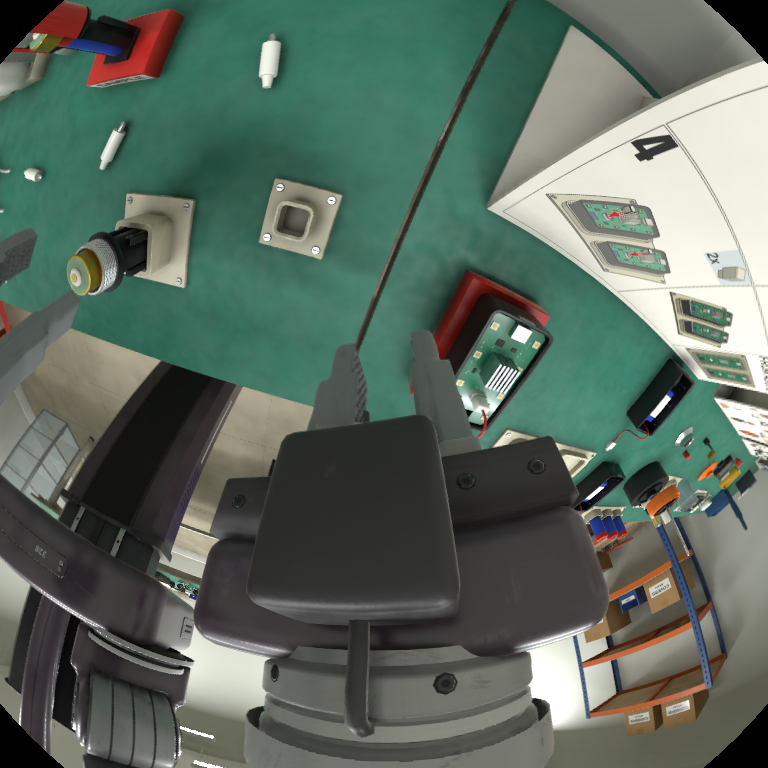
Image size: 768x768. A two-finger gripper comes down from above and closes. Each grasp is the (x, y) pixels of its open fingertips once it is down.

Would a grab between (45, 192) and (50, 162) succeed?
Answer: No

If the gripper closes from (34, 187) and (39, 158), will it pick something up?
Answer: Yes

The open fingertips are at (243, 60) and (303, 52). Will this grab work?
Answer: Yes

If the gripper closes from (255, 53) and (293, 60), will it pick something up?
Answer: Yes

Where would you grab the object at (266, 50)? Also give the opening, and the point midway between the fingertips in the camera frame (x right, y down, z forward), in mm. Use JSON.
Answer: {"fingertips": [[248, 65], [296, 59]], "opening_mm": 35, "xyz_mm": [-75, -214, 107]}

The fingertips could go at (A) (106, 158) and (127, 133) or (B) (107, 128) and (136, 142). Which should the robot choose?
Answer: B

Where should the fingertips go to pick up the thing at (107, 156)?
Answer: [[108, 132], [123, 156]]

